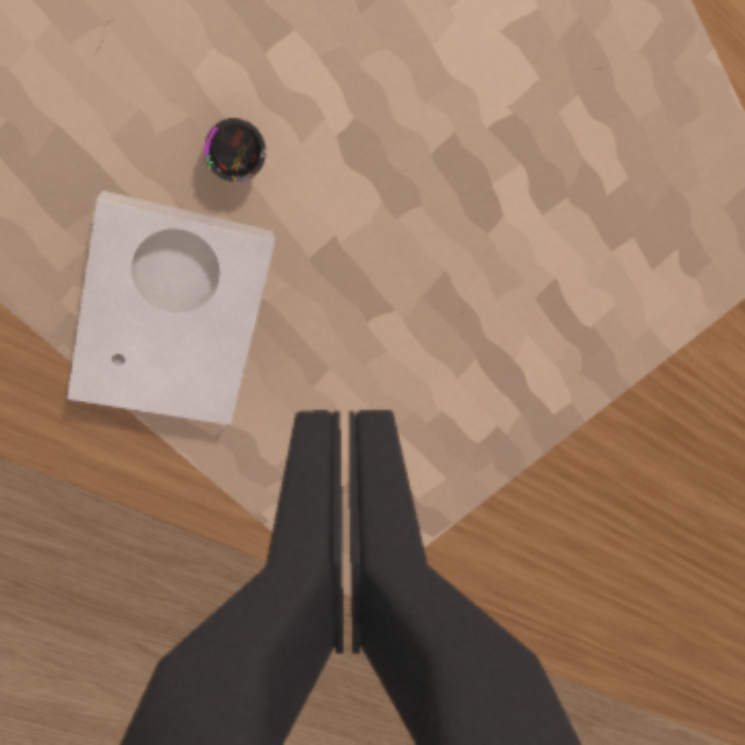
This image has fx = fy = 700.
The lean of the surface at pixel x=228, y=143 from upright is 89°.
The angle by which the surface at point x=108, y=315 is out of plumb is 90°.
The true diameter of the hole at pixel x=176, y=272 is 46 mm.
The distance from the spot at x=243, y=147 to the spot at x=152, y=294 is 94 mm.
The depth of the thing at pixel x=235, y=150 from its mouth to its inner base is 19 mm.
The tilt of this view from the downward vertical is 27°.
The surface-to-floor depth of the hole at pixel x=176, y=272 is 17 mm.
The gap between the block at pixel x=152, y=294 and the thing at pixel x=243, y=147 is 24 mm.
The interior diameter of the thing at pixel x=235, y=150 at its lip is 26 mm.
